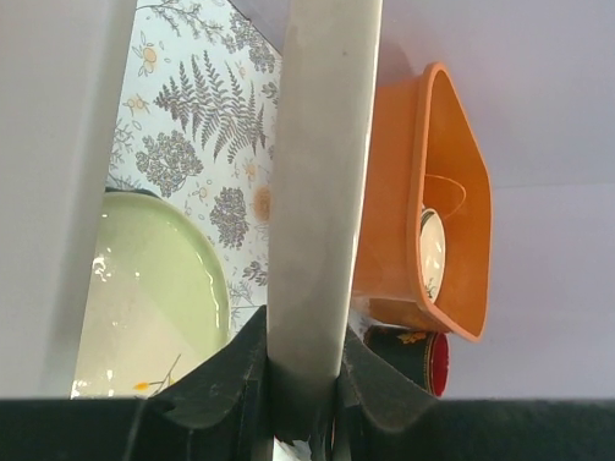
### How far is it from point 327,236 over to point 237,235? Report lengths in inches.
~16 in

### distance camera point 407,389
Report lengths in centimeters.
Point 407,389 sits about 8 cm away.

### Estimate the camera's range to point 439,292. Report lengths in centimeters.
Depth: 79 cm.

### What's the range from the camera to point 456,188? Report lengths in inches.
It's about 31 in away.

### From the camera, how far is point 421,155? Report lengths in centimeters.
Point 421,155 sits about 46 cm away.

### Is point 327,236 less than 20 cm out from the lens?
yep

